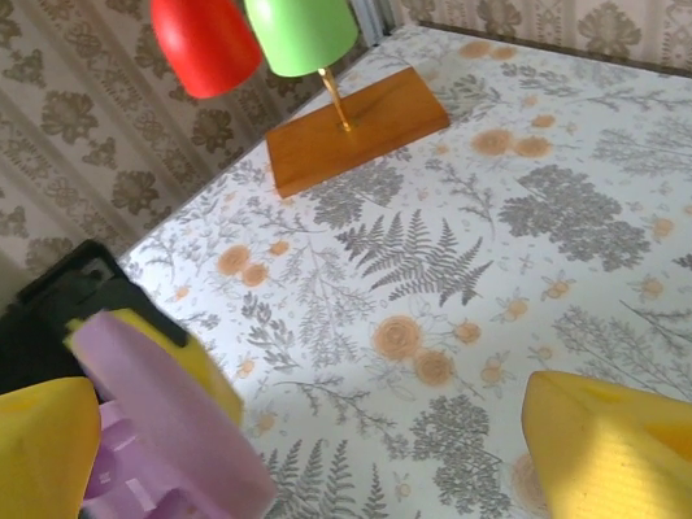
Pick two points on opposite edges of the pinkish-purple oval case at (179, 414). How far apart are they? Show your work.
Real size: about 1.8 cm
Opposite edges: (145, 445), (204, 392)
Size in pixels = sqrt((204 - 145)^2 + (445 - 392)^2) = 79 px
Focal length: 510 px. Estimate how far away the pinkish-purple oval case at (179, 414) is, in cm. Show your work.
Distance from the camera = focal length * real size / size in pixels = 510 * 1.8 / 79 = 11.6 cm
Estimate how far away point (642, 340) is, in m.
0.350
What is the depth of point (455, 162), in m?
0.533
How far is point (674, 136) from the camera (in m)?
0.450
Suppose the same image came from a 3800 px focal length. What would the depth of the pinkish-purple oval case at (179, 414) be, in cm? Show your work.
Distance from the camera = focal length * real size / size in pixels = 3800 * 1.8 / 79 = 86.6 cm
